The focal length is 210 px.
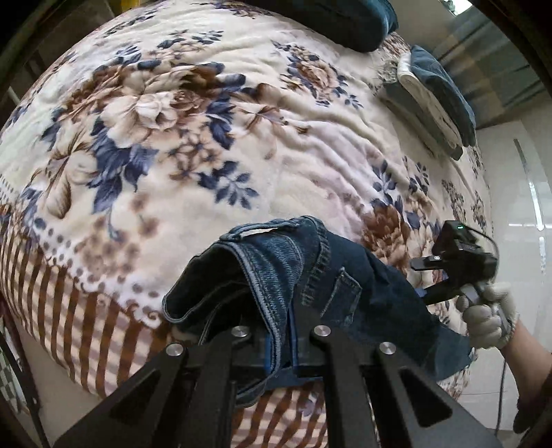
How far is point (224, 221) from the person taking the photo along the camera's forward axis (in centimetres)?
23.6

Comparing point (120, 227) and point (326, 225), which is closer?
point (120, 227)

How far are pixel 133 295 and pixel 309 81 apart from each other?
45.1 centimetres

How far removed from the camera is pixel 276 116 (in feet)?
0.932

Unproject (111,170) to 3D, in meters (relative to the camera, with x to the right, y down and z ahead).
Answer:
(-0.208, -0.081, 0.197)

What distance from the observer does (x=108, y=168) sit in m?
0.195

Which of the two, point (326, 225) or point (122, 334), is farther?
point (326, 225)

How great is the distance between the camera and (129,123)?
20.9cm

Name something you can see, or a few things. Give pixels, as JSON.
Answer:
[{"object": "jeans", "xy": [289, 275]}]

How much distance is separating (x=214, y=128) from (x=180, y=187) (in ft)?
0.310

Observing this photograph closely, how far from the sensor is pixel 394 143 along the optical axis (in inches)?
15.16

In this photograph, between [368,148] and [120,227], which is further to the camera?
[368,148]

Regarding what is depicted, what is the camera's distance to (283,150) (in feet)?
0.919

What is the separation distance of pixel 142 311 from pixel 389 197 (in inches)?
16.52

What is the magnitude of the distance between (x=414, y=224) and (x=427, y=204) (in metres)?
0.084

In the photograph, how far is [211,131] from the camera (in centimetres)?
24.5

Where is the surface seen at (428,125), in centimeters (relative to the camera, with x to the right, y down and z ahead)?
(40.5, -29.0, 39.6)

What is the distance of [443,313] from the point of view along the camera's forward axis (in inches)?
14.95
